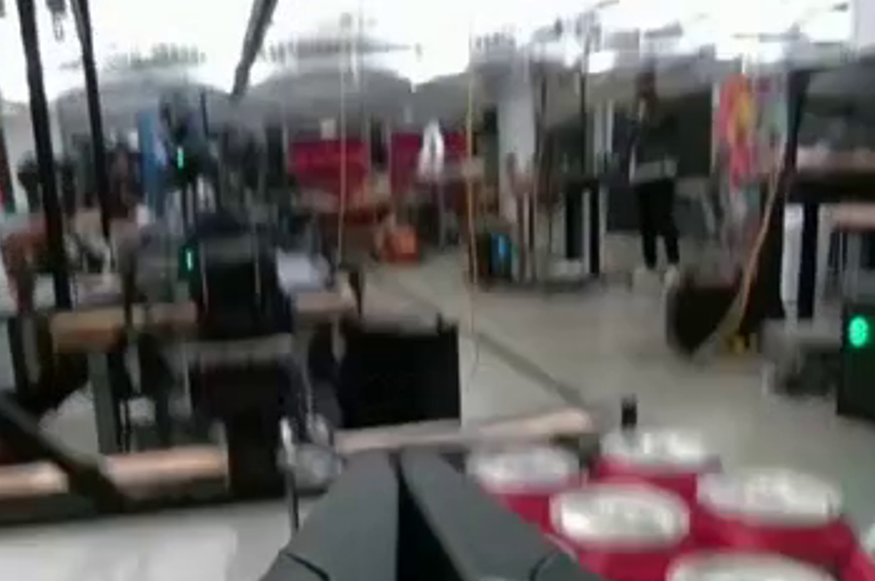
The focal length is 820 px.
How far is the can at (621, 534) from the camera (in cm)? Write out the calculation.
Physical size ≈ 4.8 cm
Edges: (553, 523), (682, 544)
Apparent size = sqrt((682 - 553)^2 + (544 - 523)^2) = 131 px
Distance from the camera = focal length * physical size / apparent size = 820 * 4.8 / 131 = 30.0 cm
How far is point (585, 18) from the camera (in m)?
4.67
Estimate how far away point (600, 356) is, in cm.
430.1
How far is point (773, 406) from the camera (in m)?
3.47
